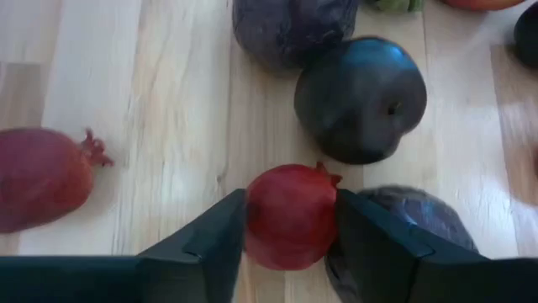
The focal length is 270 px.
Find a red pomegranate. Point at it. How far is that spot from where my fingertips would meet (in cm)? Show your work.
Where the fingertips would meet: at (296, 201), depth ≈ 11.0 cm
Red pomegranate: at (288, 215), depth ≈ 10.6 cm
Forward = object depth − fingertip depth = 10.6 − 11.0 = -0.4 cm
Right of the fingertips ≈ -0.3 cm
Down from the fingertips ≈ 0.5 cm
Straight-line distance = √(forward² + right² + down²) = √((-0.4)² + (-0.3)² + 0.5²) = 0.7 cm
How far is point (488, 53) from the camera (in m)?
0.17
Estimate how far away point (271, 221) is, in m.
0.11
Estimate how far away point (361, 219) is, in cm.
8.3
